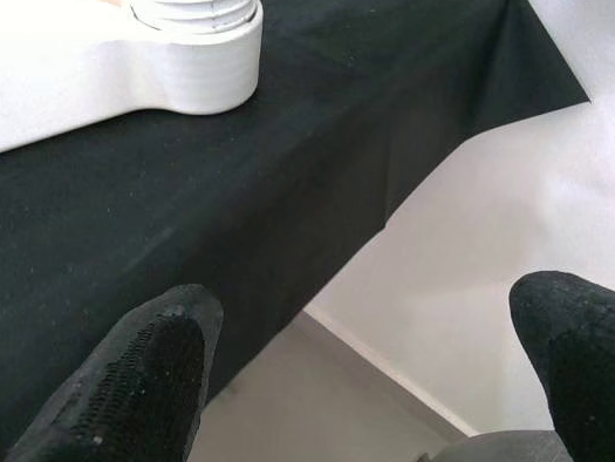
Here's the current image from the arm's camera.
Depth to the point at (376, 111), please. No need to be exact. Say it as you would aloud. twenty-nine centimetres
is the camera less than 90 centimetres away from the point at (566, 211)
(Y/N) Y
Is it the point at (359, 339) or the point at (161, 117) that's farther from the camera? the point at (359, 339)
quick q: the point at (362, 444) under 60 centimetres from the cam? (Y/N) N
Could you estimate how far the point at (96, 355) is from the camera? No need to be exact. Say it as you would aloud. seven centimetres
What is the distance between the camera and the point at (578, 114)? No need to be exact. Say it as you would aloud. forty-two centimetres
